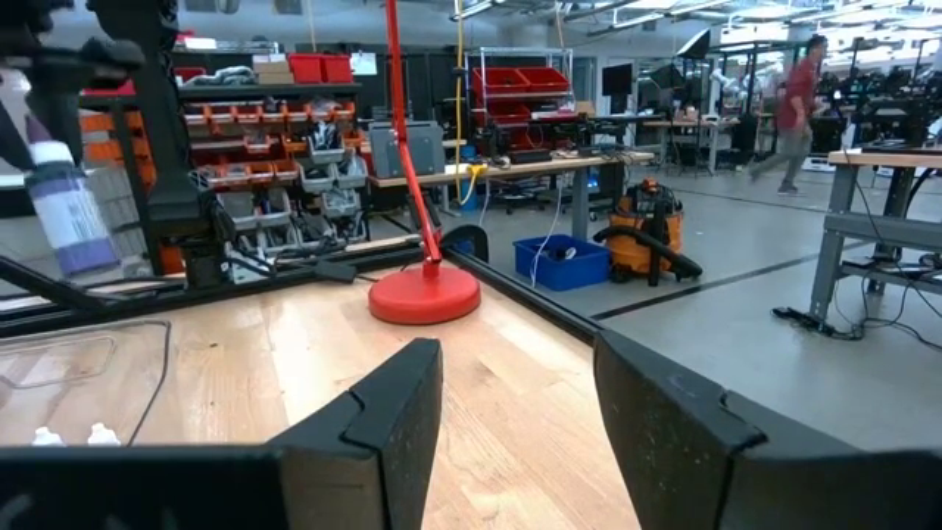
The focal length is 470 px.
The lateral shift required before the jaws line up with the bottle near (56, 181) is 11.9in left.
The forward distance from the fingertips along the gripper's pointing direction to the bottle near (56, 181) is 9.1in.
